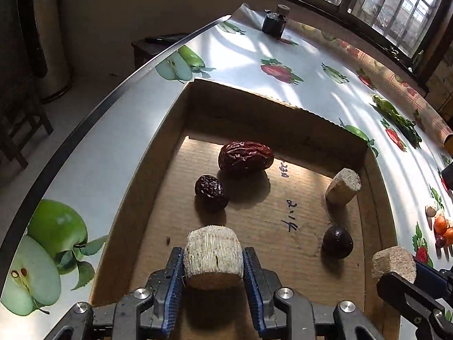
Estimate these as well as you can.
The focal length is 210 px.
Moving leftward in the image from the dark round fruit located at <337, 241>, is the gripper heading away from or toward the beige sugarcane chunk? Answer: Toward.
If you cropped inward from the left edge of this photo, which would be cut off first, the large red date located at <245, 156> or the dark round fruit located at <337, 241>? Answer: The large red date.
Which edge of the photo, right or left, is the cardboard tray located at <382, 203> farther from? Answer: Left.
Would a line sliding down from the top of the photo reach the large red date located at <245, 156> before the beige sugarcane chunk? Answer: Yes.
